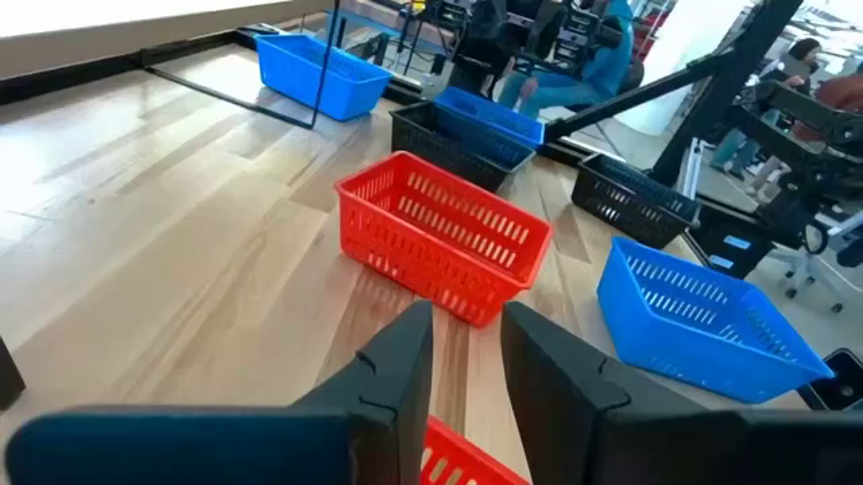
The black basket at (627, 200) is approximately 147 mm in width.
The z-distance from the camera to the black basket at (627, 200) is 563 mm.
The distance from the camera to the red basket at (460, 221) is 399 mm.
